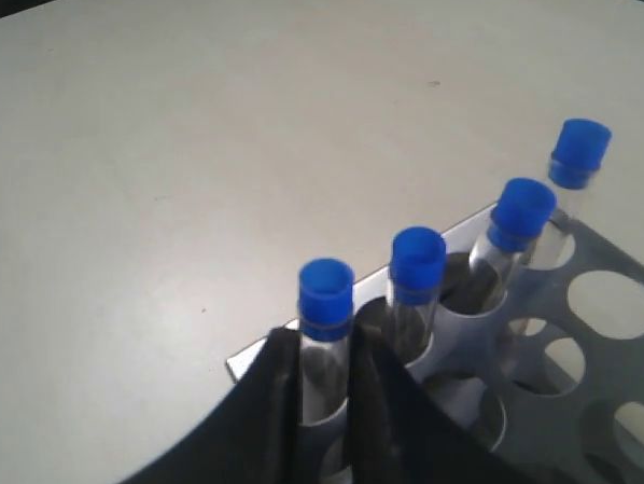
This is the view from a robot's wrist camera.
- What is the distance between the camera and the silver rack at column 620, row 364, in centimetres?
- 12.9 centimetres
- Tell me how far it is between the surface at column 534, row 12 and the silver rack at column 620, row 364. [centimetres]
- 38.2 centimetres
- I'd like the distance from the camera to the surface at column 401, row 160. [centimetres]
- 32.5 centimetres
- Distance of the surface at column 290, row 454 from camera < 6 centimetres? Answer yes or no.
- no
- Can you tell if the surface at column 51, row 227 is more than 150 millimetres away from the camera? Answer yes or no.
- yes
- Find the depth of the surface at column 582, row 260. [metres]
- 0.150 metres
